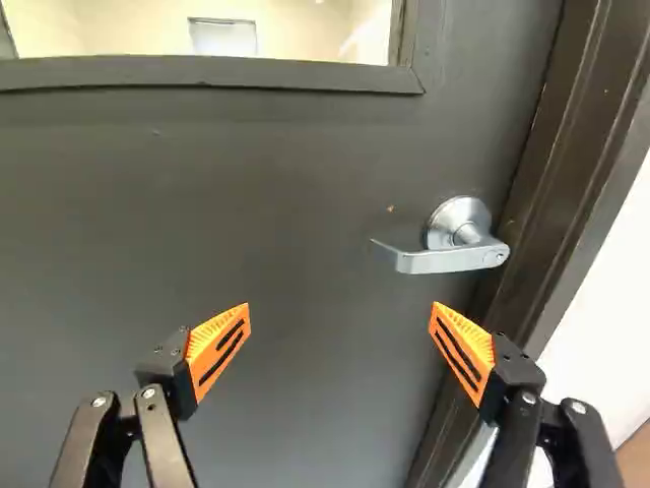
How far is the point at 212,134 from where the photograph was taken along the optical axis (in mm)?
215

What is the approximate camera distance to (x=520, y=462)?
0.080 meters

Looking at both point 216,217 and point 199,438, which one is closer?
point 216,217

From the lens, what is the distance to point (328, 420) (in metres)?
0.447

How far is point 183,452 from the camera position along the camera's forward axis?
8.3cm

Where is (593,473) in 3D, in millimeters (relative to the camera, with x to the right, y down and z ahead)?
(86, 73, 75)

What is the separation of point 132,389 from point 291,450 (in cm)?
31.2

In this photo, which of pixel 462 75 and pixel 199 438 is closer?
pixel 462 75

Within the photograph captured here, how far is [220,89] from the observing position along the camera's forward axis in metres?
0.202

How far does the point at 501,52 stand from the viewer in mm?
229

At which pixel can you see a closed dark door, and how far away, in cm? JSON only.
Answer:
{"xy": [285, 203], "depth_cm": 25.5}

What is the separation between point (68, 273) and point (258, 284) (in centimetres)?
19.0

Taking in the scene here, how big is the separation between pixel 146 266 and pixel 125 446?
0.199 m

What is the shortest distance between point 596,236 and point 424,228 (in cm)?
16.8

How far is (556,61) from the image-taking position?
0.232 metres

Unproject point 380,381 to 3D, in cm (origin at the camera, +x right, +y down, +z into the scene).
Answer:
(8.1, 22.4, 42.4)

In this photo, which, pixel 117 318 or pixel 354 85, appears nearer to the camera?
pixel 354 85

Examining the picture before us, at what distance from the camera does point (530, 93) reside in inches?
9.87
